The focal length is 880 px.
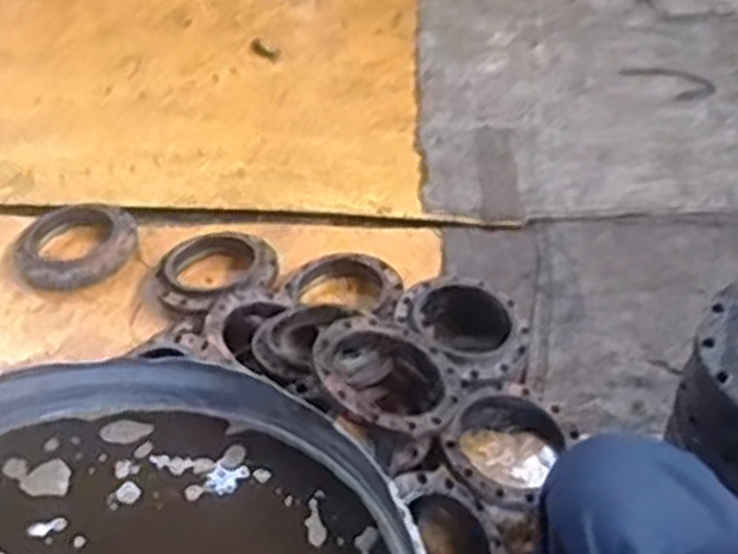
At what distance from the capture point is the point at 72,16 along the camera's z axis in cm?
214.6

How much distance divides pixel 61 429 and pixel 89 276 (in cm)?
67.1

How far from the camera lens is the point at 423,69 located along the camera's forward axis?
6.010ft

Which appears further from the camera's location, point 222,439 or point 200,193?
point 200,193

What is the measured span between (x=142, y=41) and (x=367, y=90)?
579 mm

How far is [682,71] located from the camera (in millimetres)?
1717

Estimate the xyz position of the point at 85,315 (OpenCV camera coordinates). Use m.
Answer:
(-0.444, 0.063, 1.442)

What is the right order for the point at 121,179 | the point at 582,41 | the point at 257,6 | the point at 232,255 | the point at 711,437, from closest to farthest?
the point at 711,437, the point at 232,255, the point at 121,179, the point at 582,41, the point at 257,6

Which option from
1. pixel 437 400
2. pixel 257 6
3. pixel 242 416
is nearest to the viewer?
pixel 242 416

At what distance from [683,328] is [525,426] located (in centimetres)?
29.9

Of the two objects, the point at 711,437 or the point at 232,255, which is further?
the point at 232,255

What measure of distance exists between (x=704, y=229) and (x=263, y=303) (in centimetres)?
71.9

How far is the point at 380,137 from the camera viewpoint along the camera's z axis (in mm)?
1684

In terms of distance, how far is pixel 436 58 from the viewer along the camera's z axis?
6.111 feet

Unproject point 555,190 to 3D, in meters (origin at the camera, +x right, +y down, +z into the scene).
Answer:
(0.329, -0.152, 1.531)

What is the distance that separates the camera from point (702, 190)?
1.471 metres

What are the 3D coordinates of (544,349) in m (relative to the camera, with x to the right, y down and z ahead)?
(0.262, 0.108, 1.290)

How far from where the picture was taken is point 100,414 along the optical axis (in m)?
0.865

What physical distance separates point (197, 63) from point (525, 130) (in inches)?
29.65

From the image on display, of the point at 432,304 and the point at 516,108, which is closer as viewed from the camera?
the point at 432,304

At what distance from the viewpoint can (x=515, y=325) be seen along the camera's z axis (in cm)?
123.9

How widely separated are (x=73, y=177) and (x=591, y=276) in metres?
0.949

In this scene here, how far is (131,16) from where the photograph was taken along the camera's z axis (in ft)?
6.983
